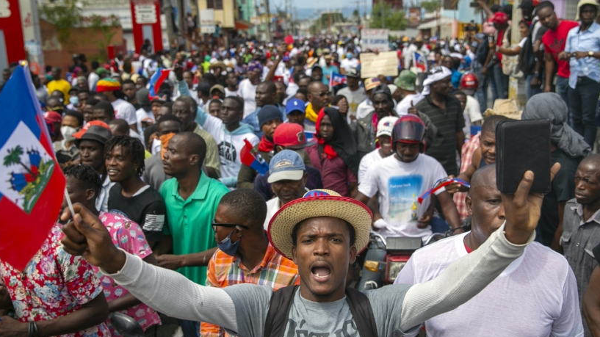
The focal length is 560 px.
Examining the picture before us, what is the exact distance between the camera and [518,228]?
1716 mm

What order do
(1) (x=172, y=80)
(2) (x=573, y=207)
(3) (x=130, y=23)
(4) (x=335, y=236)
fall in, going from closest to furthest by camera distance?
(4) (x=335, y=236) < (2) (x=573, y=207) < (1) (x=172, y=80) < (3) (x=130, y=23)

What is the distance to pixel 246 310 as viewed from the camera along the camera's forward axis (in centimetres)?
215

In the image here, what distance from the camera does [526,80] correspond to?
971cm

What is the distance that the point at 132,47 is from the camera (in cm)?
4205

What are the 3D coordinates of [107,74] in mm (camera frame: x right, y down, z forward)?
(-5044, -2467, 14944)

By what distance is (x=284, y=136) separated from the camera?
17.6 ft

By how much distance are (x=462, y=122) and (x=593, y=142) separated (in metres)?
2.23

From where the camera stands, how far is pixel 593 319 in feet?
9.30

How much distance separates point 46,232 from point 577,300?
7.17 feet

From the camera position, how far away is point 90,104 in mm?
7744

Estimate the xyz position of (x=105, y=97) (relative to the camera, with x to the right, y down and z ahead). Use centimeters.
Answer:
(-294, -108, 861)

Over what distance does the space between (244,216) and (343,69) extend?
42.4ft

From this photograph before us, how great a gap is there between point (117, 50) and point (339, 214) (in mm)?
31233

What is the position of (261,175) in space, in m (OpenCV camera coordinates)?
(-0.35, 0.06, 5.14)

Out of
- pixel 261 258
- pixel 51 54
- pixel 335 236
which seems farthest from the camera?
pixel 51 54

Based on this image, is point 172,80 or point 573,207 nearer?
point 573,207

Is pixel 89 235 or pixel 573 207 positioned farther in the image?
pixel 573 207

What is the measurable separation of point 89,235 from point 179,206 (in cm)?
242

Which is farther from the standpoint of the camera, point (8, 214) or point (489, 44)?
point (489, 44)

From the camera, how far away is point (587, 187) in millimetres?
3508

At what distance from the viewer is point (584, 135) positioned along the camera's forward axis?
772cm

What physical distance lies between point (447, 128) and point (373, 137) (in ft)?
2.91
